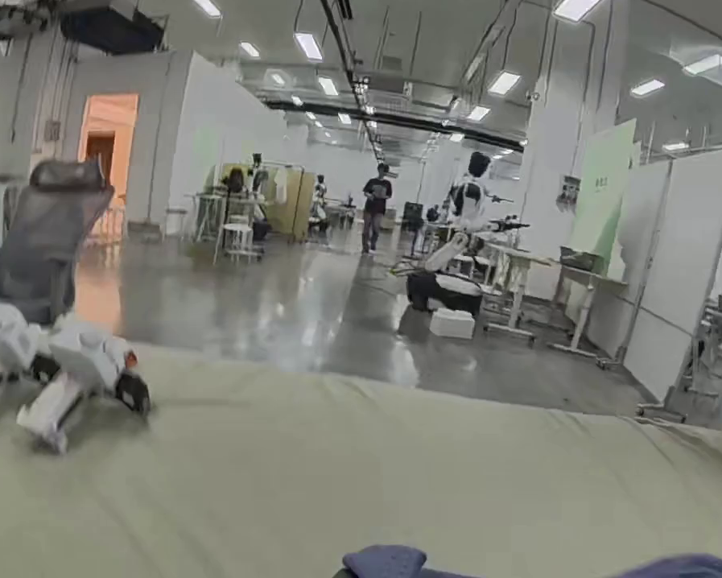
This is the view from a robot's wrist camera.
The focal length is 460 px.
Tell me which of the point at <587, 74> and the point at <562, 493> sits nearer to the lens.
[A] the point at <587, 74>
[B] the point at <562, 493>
[B] the point at <562, 493>

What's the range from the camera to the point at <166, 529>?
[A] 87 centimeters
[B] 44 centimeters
[B] 44 centimeters

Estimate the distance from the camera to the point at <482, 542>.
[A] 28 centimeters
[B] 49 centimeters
[B] 49 centimeters

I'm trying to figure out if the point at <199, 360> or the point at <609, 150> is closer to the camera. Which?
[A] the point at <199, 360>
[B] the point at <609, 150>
[A] the point at <199, 360>

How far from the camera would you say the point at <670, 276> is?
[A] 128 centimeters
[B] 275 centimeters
[B] 275 centimeters

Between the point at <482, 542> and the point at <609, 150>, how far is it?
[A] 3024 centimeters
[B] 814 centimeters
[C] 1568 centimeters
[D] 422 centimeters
[D] 422 centimeters

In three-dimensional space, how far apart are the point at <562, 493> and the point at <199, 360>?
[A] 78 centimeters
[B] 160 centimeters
[A] 78 centimeters

